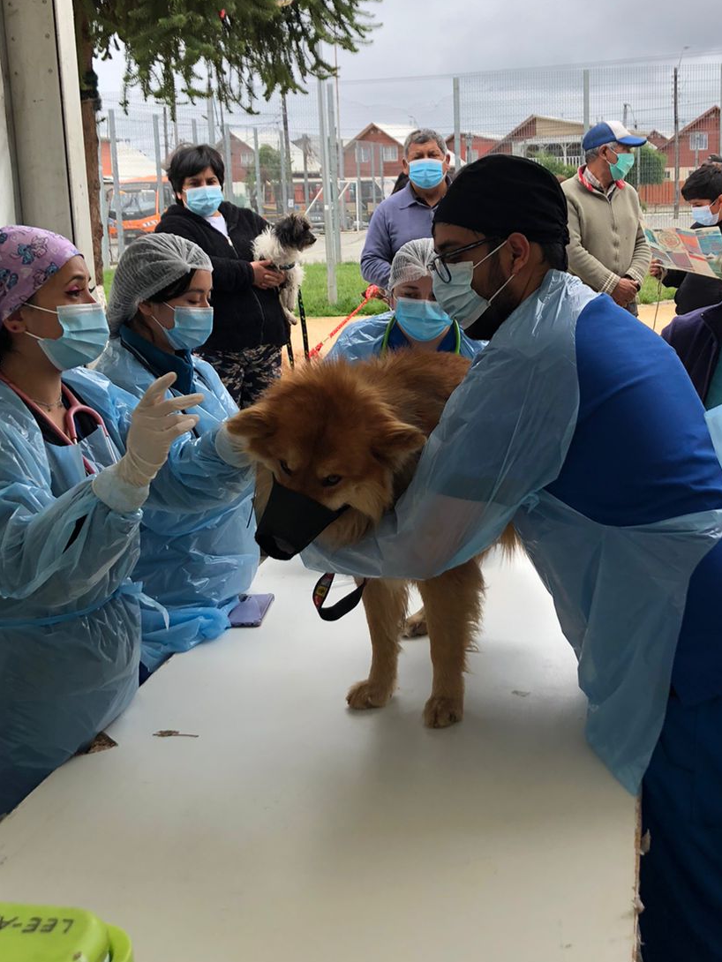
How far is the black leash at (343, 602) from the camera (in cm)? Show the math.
Opposite edges: (311, 596), (362, 596)
True size ≈ 10.6 cm
Apparent size = 362 - 311 = 51 px
Focal length ≈ 920 px
Depth = focal length × true size / apparent size = 920 × 10.6 / 51 = 191.2 cm
